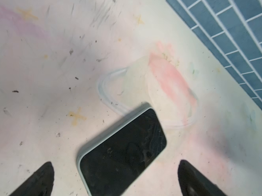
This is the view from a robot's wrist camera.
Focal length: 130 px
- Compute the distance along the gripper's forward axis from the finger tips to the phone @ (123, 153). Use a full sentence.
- Along where the gripper points, the separation between its tips and the phone @ (123, 153) is 7.0 centimetres.
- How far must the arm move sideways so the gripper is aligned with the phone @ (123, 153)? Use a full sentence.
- Measured left/right from the fingertips, the phone @ (123, 153) sits 1.3 centimetres to the right.
